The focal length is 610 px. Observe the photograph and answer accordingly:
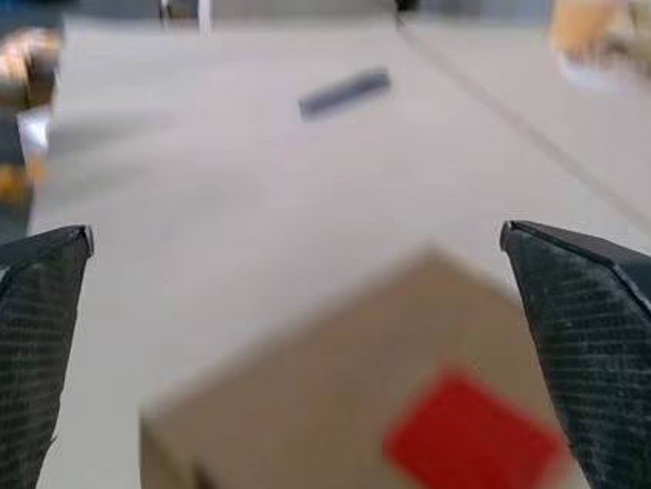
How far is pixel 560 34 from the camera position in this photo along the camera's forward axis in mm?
721

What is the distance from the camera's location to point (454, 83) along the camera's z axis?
23.63 inches

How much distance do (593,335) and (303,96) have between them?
0.48m

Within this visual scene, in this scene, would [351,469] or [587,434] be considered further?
[351,469]

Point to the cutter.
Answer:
(343, 91)

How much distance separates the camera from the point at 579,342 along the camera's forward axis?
0.09 meters

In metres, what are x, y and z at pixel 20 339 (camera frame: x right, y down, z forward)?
(-0.037, 0.012, 0.071)

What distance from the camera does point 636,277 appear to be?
7.6cm

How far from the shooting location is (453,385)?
0.20m

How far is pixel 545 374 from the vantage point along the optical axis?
97 millimetres

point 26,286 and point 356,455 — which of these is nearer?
point 26,286

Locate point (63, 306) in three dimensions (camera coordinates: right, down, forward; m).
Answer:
(-0.039, 0.009, 0.087)

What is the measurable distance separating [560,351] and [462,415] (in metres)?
0.10

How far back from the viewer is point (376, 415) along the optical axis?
18.5cm

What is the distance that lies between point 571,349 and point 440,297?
0.15 m

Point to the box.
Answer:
(314, 435)

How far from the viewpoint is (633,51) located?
0.69 m

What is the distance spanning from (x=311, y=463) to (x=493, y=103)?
47.0 cm

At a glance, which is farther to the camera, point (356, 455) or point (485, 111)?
point (485, 111)
